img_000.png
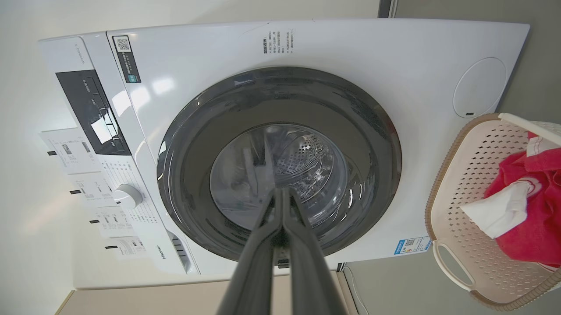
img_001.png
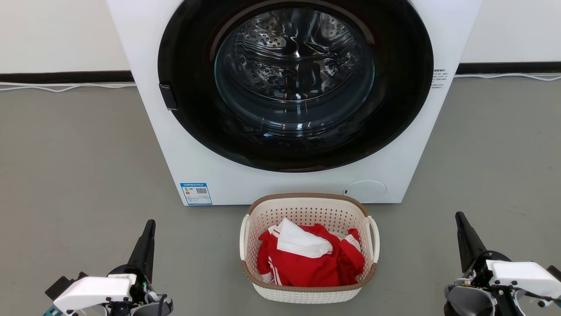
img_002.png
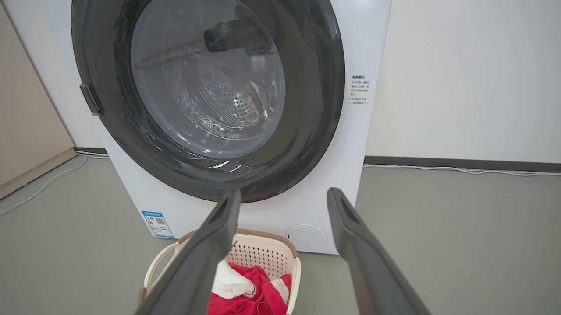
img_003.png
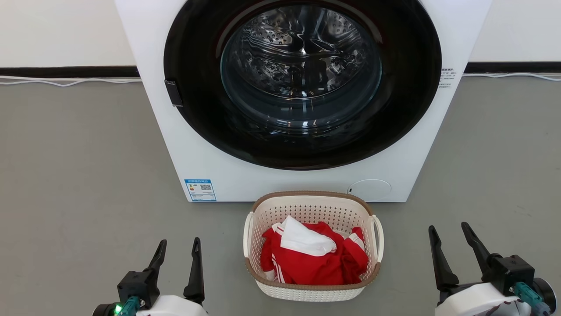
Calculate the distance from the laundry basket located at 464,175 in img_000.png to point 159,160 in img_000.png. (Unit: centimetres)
61.3
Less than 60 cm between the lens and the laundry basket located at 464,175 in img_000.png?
Yes
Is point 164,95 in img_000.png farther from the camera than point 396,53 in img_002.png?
No
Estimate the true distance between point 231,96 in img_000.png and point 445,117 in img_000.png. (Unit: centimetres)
43.3
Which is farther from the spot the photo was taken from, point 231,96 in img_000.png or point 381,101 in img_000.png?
point 381,101 in img_000.png
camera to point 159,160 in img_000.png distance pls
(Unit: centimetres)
39.9
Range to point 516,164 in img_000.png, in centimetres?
35.1
